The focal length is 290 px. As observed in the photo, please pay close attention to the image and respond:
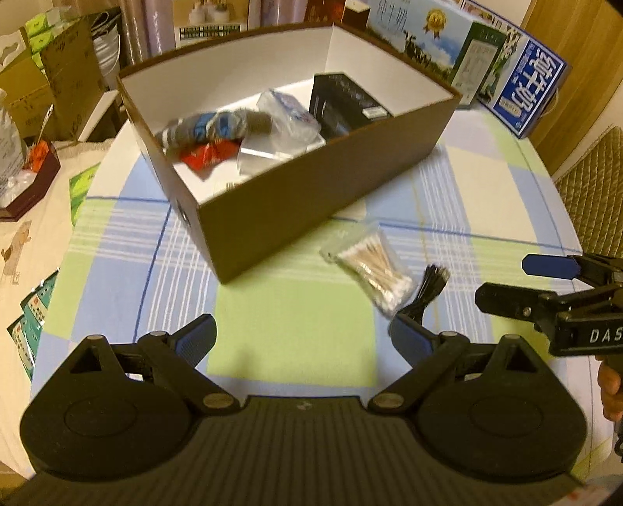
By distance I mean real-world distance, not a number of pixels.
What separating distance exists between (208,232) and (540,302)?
200mm

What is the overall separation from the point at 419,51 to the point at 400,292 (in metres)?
0.447

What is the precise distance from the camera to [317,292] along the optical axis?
10.40 inches

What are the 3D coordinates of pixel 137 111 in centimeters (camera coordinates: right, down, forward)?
(-13.7, -11.1, 19.1)

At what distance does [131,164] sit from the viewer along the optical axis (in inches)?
12.30

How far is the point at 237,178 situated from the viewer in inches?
12.47

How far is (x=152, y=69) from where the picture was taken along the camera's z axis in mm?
256

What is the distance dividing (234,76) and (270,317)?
1.049 feet

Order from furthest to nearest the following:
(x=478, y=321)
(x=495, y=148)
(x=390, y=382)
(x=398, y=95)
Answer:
(x=495, y=148) → (x=398, y=95) → (x=478, y=321) → (x=390, y=382)

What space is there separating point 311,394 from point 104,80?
1.399 metres

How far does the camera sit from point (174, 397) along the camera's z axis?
5.7 centimetres

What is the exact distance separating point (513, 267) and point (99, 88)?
1451 mm

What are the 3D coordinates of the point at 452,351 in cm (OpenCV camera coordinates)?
(4.8, 3.4, 8.1)

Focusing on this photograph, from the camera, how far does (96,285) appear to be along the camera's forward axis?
234mm

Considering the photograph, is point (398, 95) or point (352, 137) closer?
point (352, 137)

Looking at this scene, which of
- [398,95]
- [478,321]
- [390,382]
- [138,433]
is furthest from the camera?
[398,95]

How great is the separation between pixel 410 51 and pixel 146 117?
46.6cm

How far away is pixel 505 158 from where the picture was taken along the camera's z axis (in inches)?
16.69

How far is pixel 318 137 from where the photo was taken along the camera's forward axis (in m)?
0.354

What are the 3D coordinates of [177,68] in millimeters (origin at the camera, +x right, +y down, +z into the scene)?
(-153, -216, 279)

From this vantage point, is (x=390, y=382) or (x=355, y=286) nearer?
(x=390, y=382)

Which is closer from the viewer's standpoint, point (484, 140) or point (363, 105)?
point (363, 105)

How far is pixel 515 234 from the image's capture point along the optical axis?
0.336 meters
